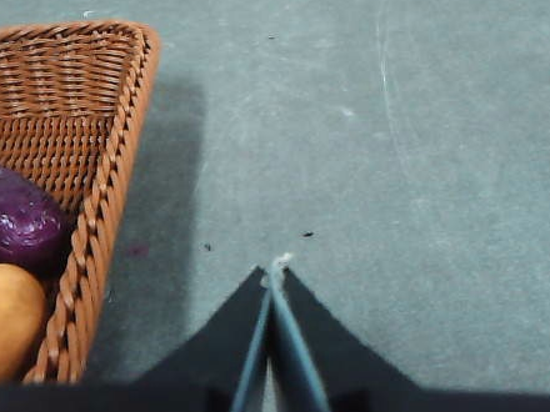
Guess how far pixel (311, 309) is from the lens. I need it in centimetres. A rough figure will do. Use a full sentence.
Measured from the camera, pixel (311, 309) is 11 centimetres away.
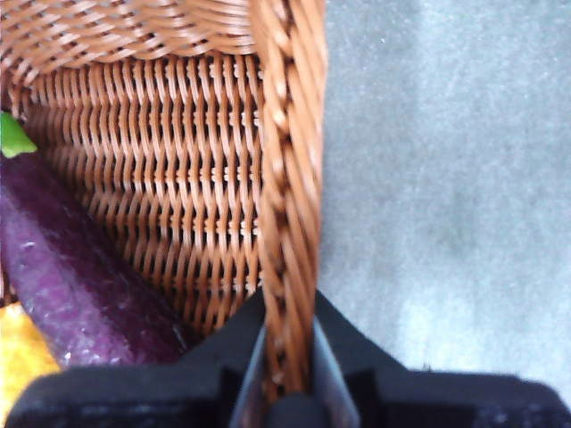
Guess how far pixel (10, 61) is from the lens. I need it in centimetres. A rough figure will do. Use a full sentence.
Measured from the camera, pixel (10, 61) is 19 centimetres away.
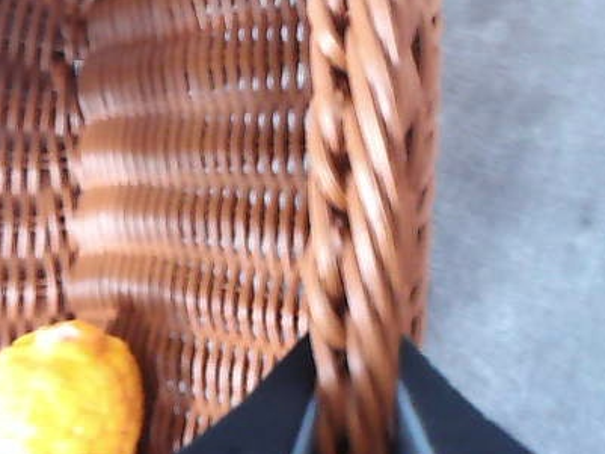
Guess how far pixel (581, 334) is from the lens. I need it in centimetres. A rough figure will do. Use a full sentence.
Measured from the camera, pixel (581, 334) is 22 centimetres away.
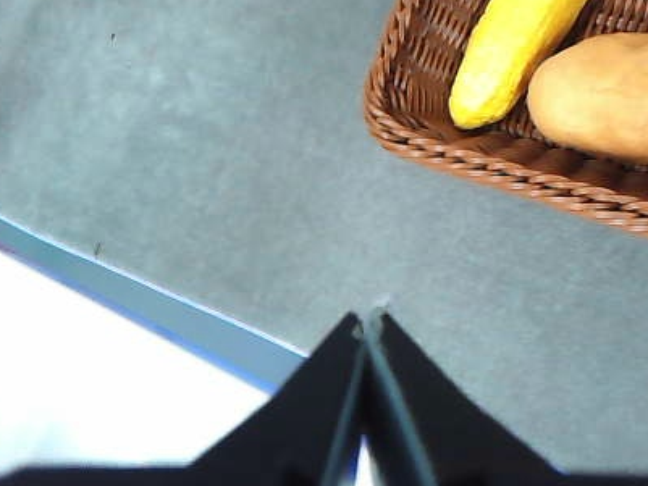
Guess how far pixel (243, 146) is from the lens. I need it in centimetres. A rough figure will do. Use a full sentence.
Measured from the camera, pixel (243, 146) is 47 centimetres away.
